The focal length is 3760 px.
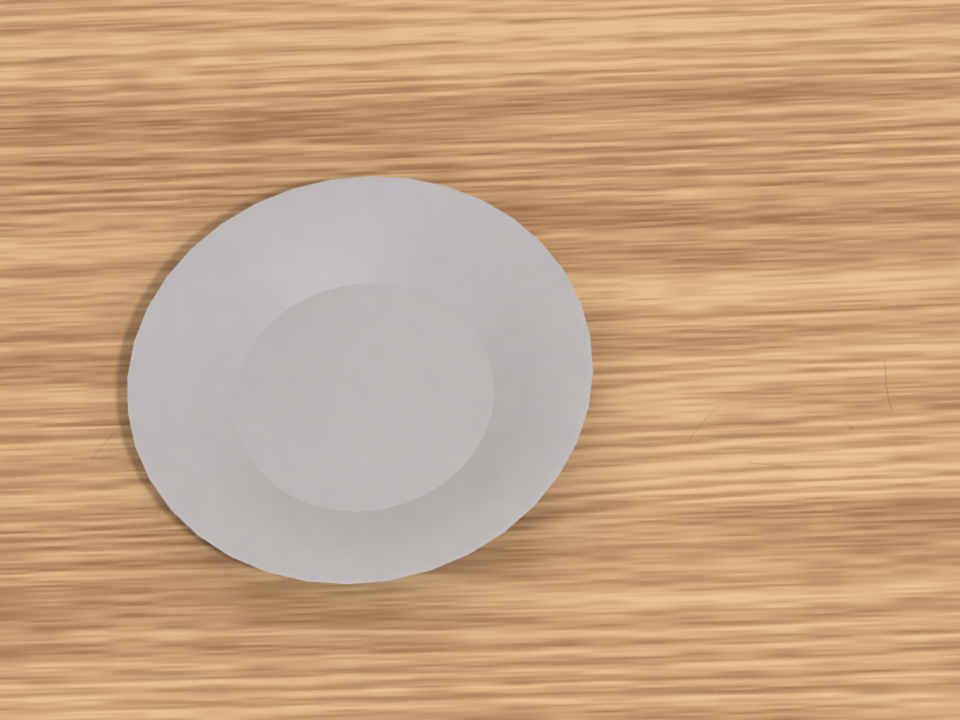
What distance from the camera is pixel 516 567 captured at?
1.341 m

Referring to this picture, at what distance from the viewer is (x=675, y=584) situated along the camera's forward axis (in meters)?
1.333

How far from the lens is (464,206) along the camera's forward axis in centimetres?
139.6

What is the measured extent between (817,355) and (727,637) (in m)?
0.118

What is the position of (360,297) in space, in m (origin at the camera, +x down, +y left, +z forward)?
(-0.023, 0.044, 1.397)

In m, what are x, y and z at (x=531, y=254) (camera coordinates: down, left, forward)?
(-0.039, -0.019, 1.383)

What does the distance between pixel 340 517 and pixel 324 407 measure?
0.154 feet

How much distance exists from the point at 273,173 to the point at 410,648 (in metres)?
0.209

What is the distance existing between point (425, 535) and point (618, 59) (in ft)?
0.727

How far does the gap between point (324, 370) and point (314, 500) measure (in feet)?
0.177

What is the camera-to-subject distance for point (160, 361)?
4.515 feet

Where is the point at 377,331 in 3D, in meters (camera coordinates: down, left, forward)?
(-0.011, 0.038, 1.390)

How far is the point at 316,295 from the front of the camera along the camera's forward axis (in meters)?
1.399

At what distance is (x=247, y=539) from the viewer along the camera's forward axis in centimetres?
133.6

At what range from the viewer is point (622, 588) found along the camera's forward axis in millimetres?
1333

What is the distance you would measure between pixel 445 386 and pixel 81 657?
0.165 meters

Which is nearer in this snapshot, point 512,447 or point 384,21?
point 512,447

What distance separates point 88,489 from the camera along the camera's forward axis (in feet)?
4.498

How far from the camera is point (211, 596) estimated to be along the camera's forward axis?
52.96 inches
